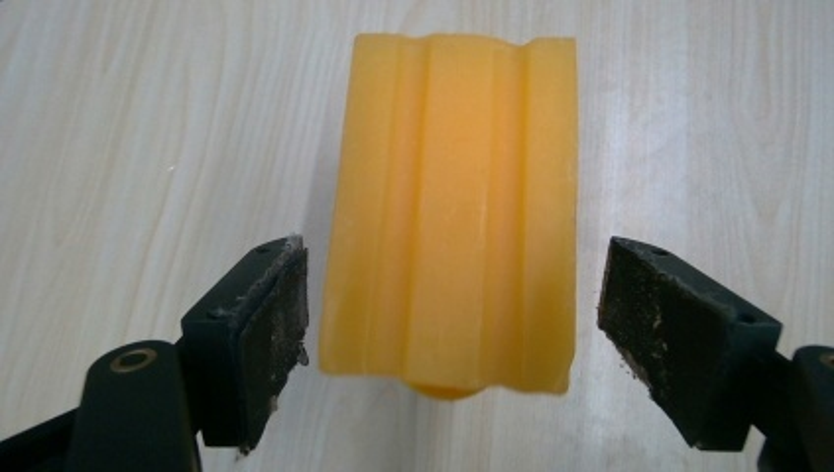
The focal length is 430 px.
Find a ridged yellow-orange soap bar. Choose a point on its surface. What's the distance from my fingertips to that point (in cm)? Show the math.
Where the fingertips would meet: at (455, 260), depth: about 11.2 cm
Ridged yellow-orange soap bar: at (449, 286), depth: about 11.8 cm
Ahead = object depth - fingertip depth = 11.8 - 11.2 = 0.6 cm
Right of the fingertips: about -0.1 cm
Down from the fingertips: about 0.7 cm
Distance = sqrt(ahead^2 + right^2 + down^2) = sqrt(0.6^2 + (-0.1)^2 + 0.7^2) = 0.9 cm
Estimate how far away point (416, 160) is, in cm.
12.8
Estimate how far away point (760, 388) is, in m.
0.07
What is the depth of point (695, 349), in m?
0.07
